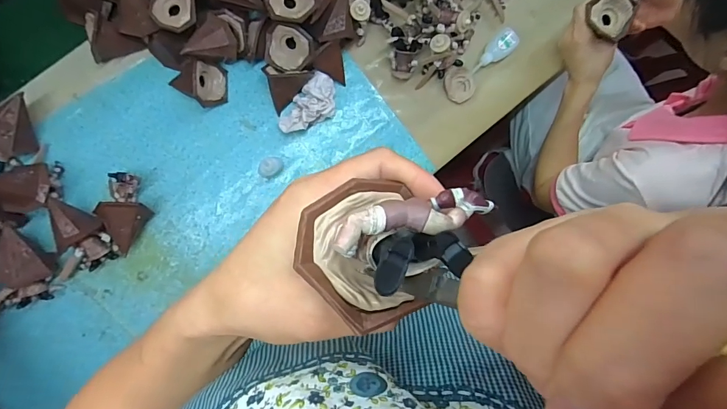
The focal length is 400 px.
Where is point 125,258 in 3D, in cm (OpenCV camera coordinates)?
(-32.6, 7.4, 54.7)

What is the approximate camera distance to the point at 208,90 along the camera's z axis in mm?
548

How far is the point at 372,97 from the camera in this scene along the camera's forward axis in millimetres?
602

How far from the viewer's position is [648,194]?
46.1cm

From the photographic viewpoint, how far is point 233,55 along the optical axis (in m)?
0.533

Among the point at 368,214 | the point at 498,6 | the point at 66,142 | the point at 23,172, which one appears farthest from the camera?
the point at 498,6

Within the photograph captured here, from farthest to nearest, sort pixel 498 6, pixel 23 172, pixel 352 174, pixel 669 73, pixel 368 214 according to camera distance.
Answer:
pixel 669 73 → pixel 498 6 → pixel 23 172 → pixel 352 174 → pixel 368 214

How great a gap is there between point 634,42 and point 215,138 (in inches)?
64.82

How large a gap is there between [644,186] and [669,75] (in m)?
1.233

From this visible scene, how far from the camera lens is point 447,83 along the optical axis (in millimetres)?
609

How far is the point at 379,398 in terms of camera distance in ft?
0.566

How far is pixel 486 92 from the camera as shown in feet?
2.045

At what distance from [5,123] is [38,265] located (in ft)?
0.583

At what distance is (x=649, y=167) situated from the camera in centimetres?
45.9

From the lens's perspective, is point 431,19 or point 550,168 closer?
point 431,19

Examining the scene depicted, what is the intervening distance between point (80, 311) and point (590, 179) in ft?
2.413

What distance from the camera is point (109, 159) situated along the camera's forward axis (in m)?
0.553

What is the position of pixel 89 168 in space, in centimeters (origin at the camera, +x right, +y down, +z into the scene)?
(-37.7, -4.9, 55.2)

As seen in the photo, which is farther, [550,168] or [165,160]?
[550,168]

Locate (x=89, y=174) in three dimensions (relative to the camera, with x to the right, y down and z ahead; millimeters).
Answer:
(-378, -41, 552)

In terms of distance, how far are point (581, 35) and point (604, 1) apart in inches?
1.91

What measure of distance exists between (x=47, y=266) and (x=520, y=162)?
83.7cm
